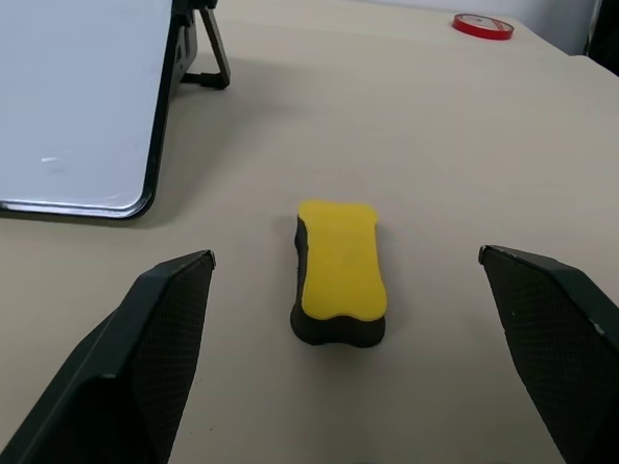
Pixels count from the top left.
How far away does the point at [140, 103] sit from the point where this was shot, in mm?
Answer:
About 200 mm
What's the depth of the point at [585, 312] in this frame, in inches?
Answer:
About 2.6 in
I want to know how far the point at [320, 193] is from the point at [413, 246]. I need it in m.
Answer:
About 0.062 m
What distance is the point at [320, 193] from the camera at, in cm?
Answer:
About 23.6 cm
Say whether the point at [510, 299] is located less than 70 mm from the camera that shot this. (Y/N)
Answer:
N
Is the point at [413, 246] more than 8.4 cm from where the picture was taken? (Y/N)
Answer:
Y
